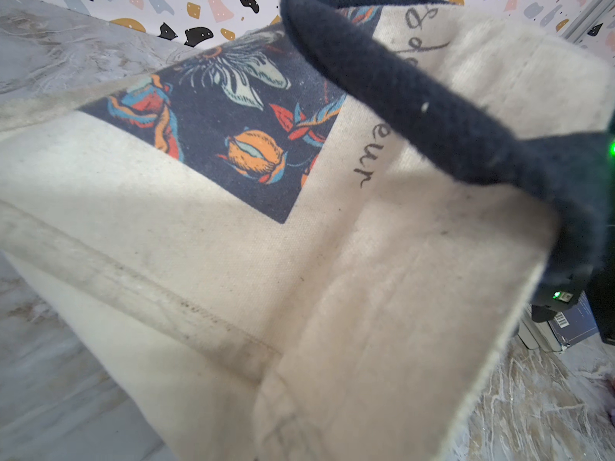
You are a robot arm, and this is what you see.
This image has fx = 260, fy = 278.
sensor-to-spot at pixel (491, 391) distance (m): 0.269
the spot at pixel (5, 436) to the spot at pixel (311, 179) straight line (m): 0.213
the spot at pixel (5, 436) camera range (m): 0.138
